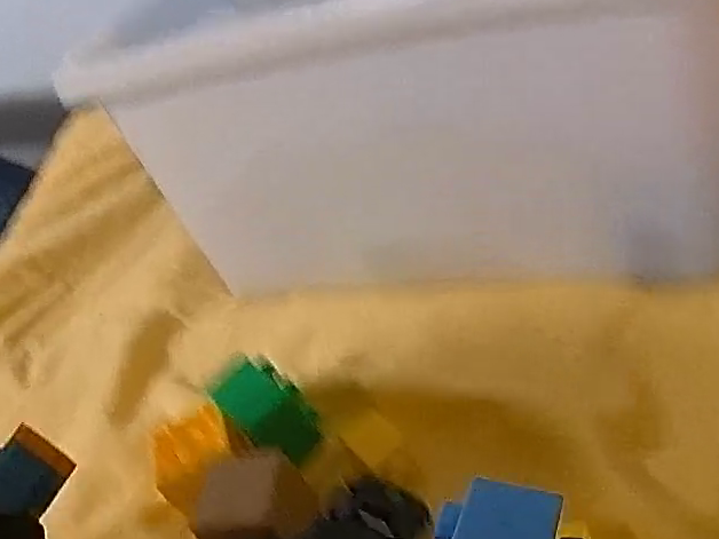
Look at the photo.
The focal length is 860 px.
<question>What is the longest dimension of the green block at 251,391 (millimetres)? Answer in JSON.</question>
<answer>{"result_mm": 41}</answer>
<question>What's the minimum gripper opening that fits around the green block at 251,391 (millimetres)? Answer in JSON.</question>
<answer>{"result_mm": 24}</answer>
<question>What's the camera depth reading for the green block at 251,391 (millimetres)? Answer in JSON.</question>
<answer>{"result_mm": 287}</answer>
